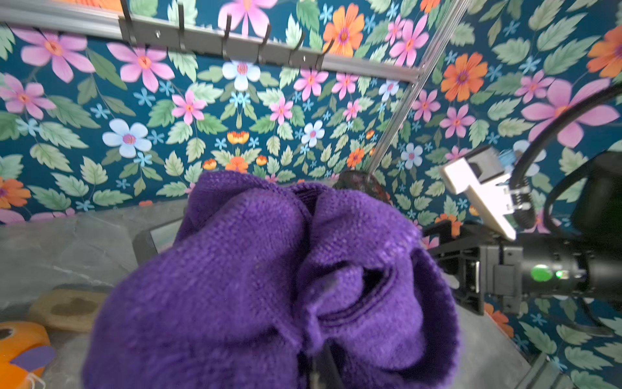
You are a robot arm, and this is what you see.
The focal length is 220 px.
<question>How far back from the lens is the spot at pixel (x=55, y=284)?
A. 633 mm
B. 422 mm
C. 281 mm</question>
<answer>B. 422 mm</answer>
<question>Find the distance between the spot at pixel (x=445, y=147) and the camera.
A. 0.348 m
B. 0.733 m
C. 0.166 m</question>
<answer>B. 0.733 m</answer>
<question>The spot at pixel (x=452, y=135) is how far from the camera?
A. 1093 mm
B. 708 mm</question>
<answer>B. 708 mm</answer>
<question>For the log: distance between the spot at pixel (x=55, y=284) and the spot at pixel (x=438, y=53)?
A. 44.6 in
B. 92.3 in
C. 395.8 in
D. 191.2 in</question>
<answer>A. 44.6 in</answer>
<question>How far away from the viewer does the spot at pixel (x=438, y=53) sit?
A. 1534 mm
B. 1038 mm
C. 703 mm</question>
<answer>C. 703 mm</answer>
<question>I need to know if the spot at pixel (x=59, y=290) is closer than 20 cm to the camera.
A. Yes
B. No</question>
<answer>B. No</answer>
